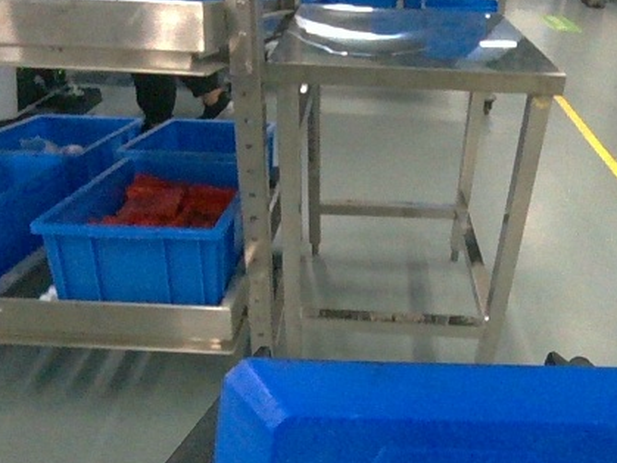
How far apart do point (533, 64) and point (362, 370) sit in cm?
118.7

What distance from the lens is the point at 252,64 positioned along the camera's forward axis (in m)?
1.035

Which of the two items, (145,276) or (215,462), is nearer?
(215,462)

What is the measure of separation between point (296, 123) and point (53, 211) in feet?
1.655

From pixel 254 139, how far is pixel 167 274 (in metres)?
0.311

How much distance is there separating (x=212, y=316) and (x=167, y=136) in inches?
36.03

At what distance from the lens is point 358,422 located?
6.4cm

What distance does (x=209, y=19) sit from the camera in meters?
0.916

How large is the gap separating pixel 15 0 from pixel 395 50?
0.678 metres

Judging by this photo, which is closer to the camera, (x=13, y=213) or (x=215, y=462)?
(x=215, y=462)

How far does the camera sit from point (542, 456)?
6.1cm

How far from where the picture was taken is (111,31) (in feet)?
2.913

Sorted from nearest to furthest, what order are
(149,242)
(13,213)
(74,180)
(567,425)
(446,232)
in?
(567,425)
(149,242)
(13,213)
(74,180)
(446,232)

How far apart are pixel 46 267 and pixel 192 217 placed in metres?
0.339

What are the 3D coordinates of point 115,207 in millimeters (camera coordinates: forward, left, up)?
(1470, 459, 58)

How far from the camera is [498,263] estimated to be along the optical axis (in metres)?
1.294

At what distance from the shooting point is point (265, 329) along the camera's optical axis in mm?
1347

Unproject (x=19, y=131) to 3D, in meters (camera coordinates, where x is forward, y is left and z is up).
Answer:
(1.857, 0.858, 0.297)

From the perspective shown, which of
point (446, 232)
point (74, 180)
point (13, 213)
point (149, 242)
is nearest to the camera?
point (149, 242)

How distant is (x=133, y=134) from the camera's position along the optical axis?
6.325ft

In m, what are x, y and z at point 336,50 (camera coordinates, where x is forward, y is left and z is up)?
(1.199, -0.057, 0.363)

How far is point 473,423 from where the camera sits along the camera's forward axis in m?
0.062
